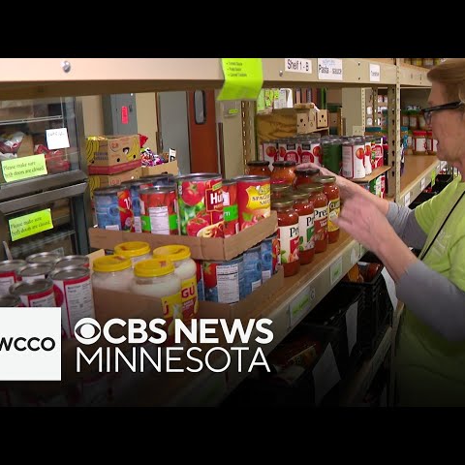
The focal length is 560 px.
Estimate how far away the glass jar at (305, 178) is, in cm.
212.2
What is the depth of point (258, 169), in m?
2.18
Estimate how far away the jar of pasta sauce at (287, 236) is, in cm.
172.3
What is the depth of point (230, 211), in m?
1.45
